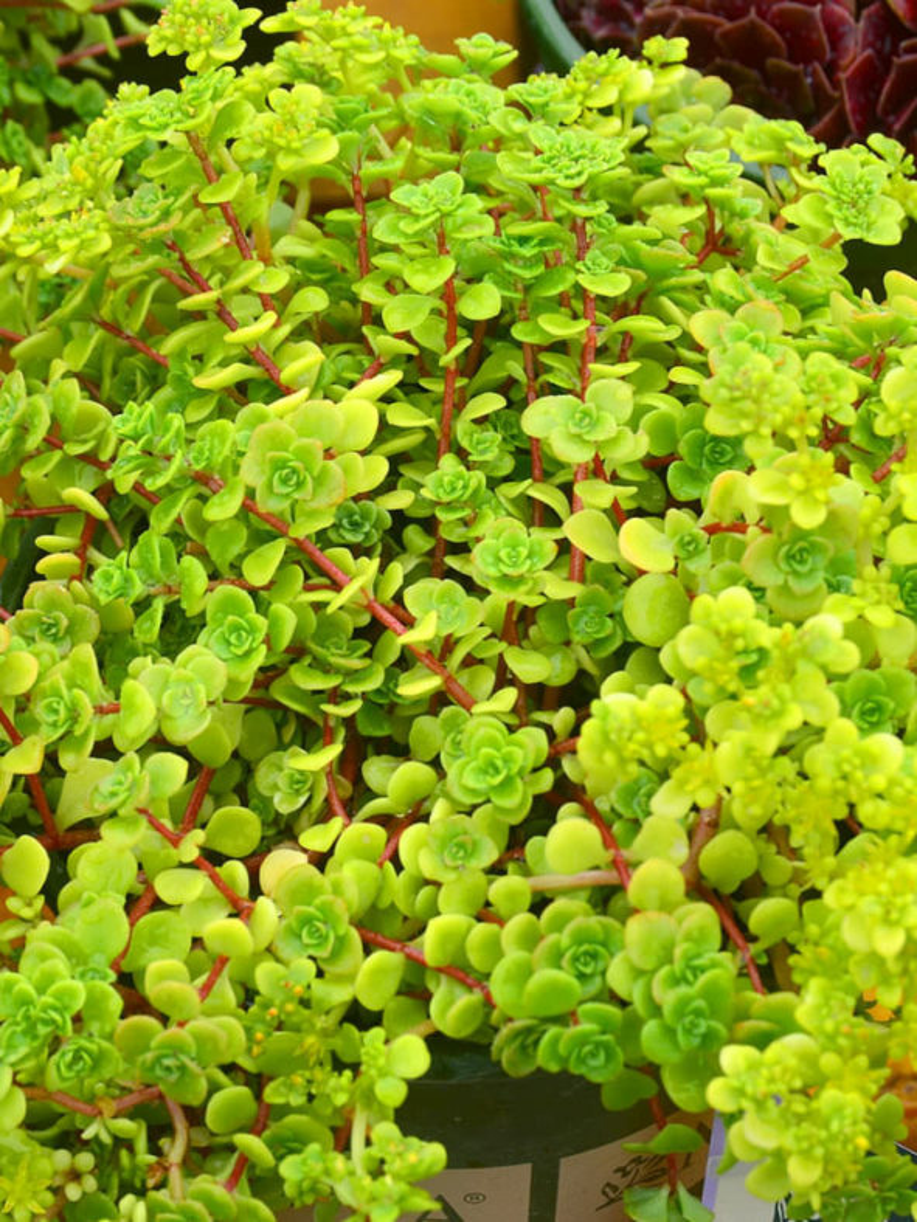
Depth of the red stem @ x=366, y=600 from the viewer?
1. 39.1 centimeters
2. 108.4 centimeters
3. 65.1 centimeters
1.
